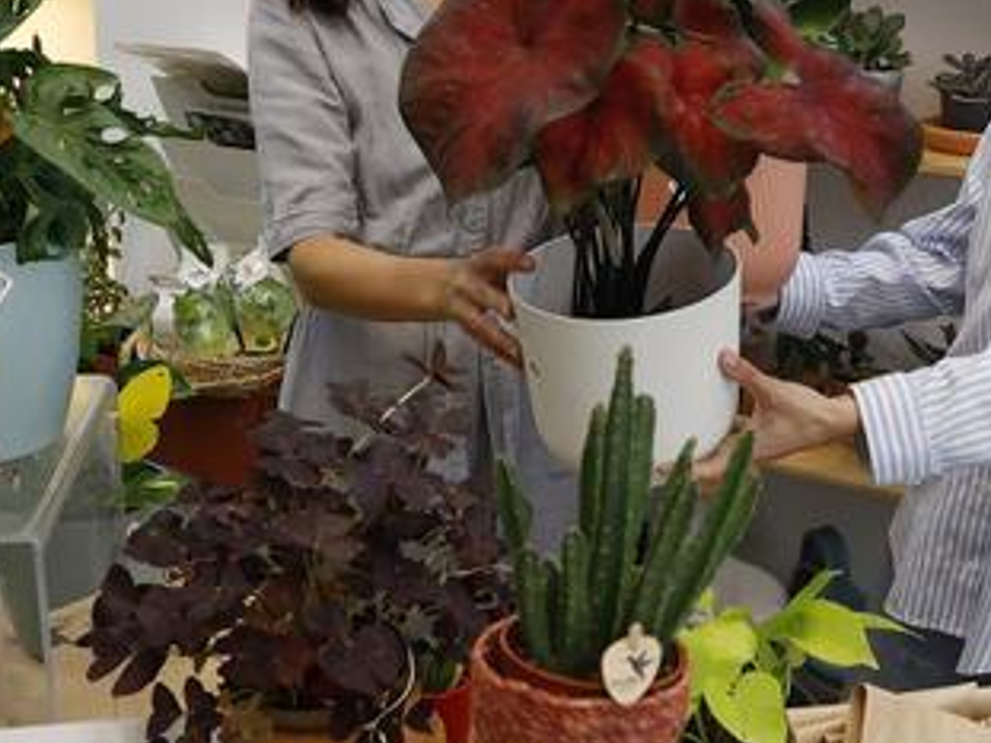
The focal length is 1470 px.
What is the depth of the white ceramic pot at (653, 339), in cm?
105.9
